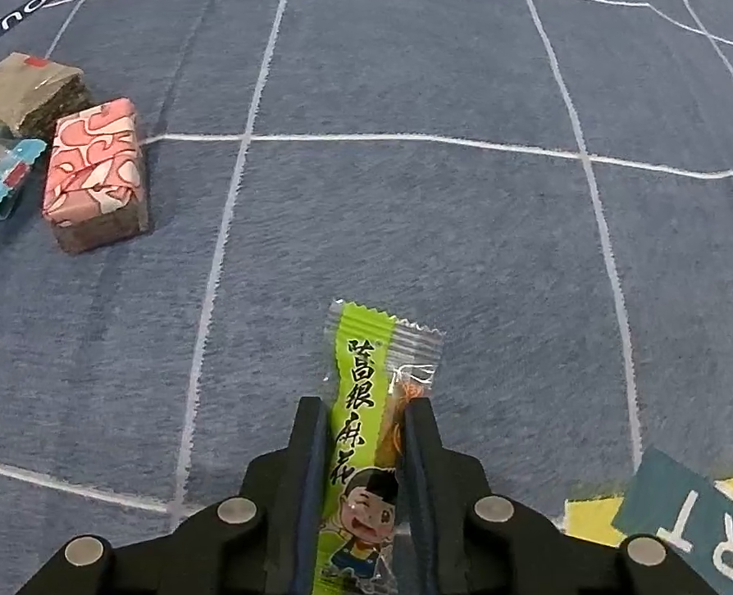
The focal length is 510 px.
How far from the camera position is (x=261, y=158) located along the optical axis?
0.548ft

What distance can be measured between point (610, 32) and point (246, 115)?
0.607ft

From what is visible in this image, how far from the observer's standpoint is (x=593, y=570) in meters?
0.07

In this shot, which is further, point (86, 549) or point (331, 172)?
point (331, 172)

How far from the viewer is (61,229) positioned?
138 millimetres

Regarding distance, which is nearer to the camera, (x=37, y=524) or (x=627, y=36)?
(x=37, y=524)

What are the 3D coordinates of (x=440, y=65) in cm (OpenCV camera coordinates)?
(3.1, -9.5, 19.1)

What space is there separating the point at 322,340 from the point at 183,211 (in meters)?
0.07

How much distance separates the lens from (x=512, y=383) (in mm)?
134

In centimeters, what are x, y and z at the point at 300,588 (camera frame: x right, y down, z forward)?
(-1.0, 4.6, 6.9)

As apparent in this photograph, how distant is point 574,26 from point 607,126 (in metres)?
0.07

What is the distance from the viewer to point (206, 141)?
0.560ft

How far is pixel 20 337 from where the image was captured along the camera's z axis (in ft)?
0.45

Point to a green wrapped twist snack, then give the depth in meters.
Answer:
(363, 450), 0.112 meters

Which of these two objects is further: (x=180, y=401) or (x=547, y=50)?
(x=547, y=50)

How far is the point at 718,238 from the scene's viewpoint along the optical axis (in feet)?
0.51

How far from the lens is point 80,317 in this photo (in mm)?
140

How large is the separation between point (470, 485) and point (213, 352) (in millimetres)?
81
